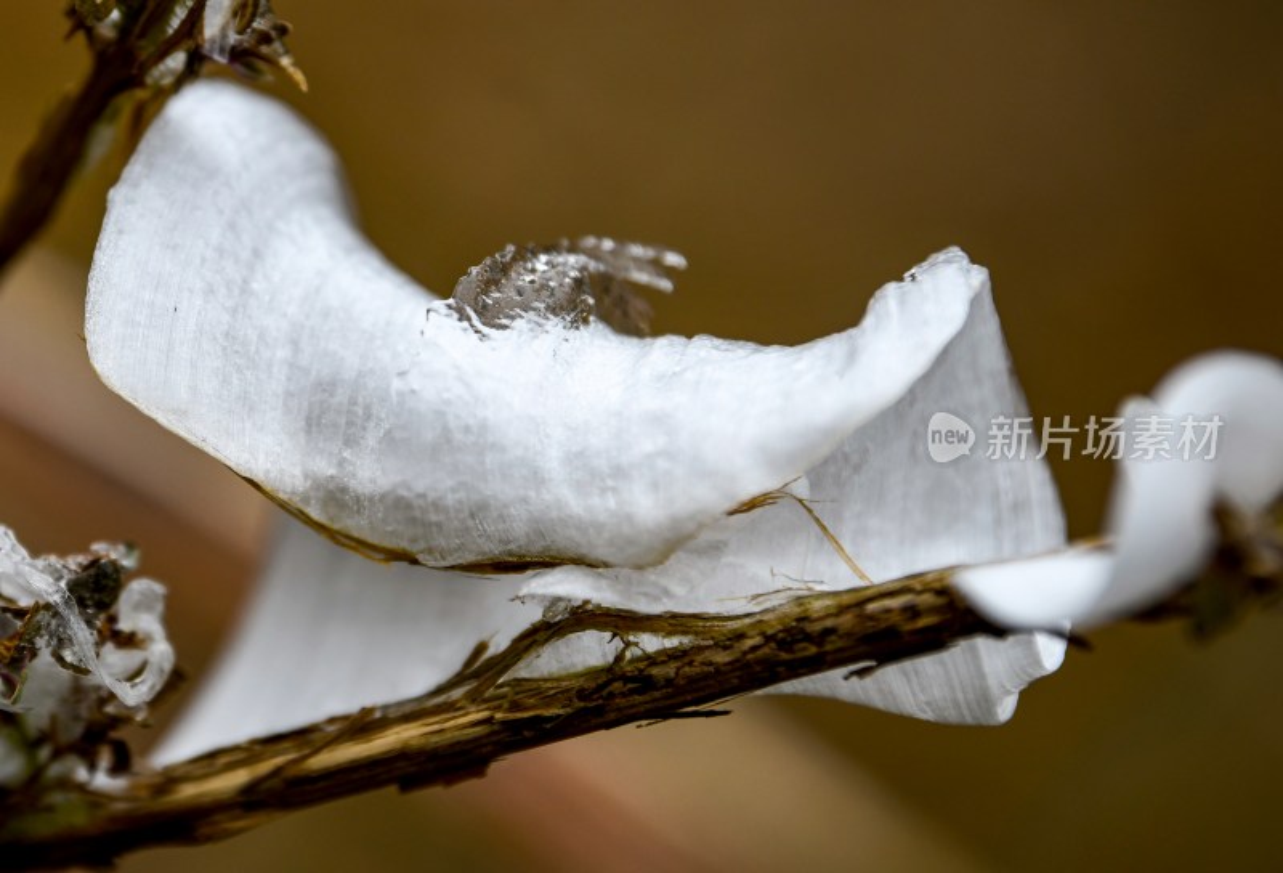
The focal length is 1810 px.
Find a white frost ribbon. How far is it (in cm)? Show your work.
Location: (526, 443)
Opposite edges: (85, 331), (1048, 548)
Size in pixels = √((1048 - 85)² + (548 - 331)²) = 987 px
Physical size ≈ 6.0 cm
Depth = focal length · physical size / size in pixels = 1810 · 6.0 / 987 = 11.0 cm
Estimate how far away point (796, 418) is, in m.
0.101
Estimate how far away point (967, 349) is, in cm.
10.5
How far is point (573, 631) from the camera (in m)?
0.112
